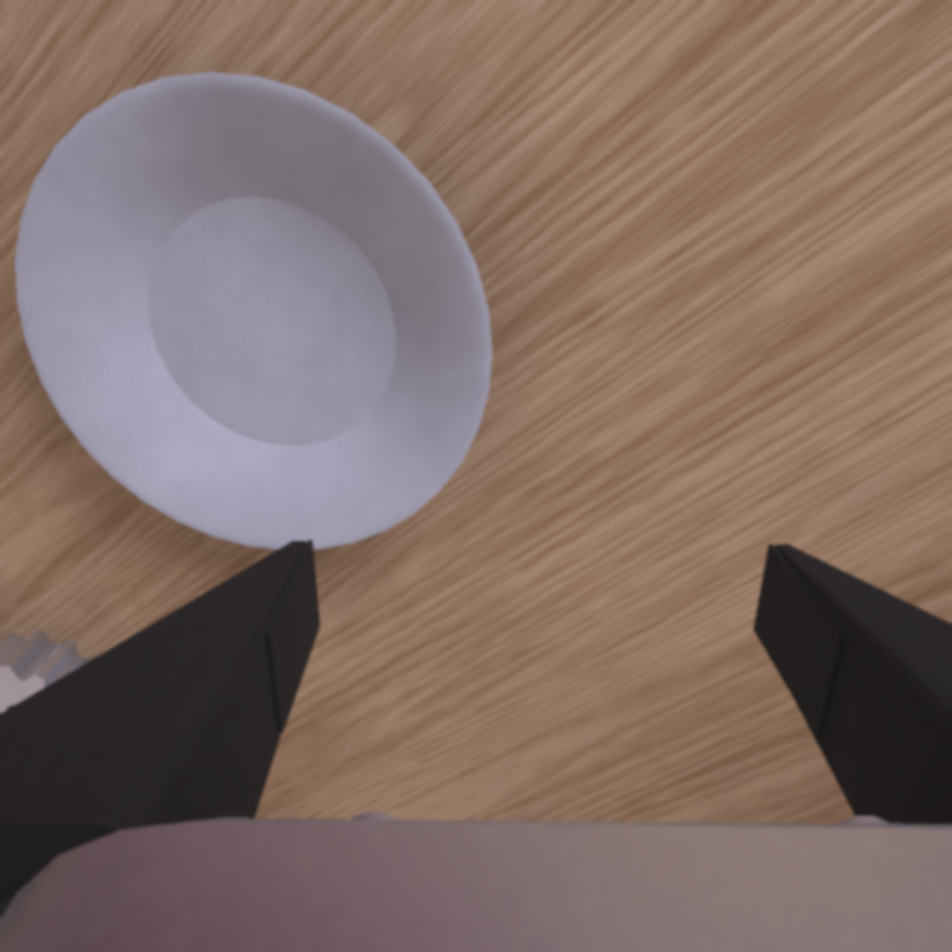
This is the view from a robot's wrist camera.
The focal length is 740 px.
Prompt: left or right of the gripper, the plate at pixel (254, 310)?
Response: left

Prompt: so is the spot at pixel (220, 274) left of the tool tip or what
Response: yes

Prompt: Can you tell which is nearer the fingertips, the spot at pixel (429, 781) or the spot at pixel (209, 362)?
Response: the spot at pixel (209, 362)

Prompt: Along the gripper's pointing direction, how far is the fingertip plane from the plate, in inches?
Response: about 5.4 inches

